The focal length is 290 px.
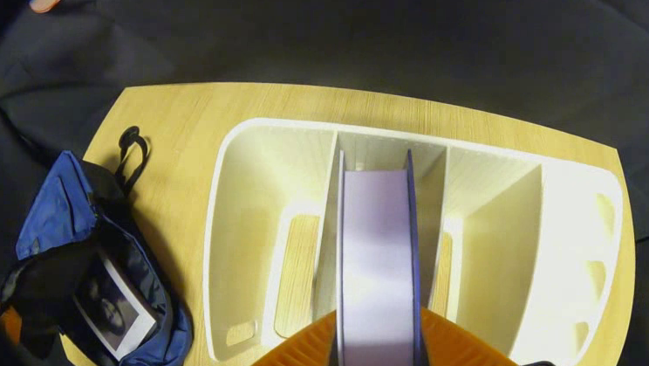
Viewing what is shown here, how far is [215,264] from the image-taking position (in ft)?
0.68

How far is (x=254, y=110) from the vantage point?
0.43 metres

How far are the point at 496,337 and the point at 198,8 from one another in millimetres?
477

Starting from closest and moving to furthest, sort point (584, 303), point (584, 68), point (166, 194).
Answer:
point (584, 303), point (584, 68), point (166, 194)

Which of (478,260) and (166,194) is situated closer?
(478,260)

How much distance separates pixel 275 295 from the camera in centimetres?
31.3

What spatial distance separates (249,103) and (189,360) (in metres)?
0.46

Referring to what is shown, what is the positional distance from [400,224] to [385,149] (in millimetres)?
89

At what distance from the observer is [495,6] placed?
0.530ft

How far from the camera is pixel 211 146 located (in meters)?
0.41

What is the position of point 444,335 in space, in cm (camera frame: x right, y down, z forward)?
(4.9, 7.6, 9.5)

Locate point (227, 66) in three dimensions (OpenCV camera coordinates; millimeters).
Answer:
(-161, -207, 390)

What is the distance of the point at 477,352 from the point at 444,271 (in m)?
0.24

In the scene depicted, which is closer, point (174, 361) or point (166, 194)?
point (174, 361)

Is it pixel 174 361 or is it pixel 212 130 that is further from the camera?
pixel 212 130

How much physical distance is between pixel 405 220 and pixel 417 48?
0.25 metres

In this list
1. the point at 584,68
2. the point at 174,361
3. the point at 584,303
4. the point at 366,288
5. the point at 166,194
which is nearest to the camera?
the point at 366,288

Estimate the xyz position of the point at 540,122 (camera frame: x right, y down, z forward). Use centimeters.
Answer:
(36.9, -12.5, 36.6)

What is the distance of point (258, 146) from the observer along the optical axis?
0.720 feet

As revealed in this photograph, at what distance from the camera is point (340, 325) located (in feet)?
0.32

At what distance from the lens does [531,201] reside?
0.17 metres

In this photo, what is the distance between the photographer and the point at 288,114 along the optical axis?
423mm

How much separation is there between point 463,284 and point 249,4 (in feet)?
1.41
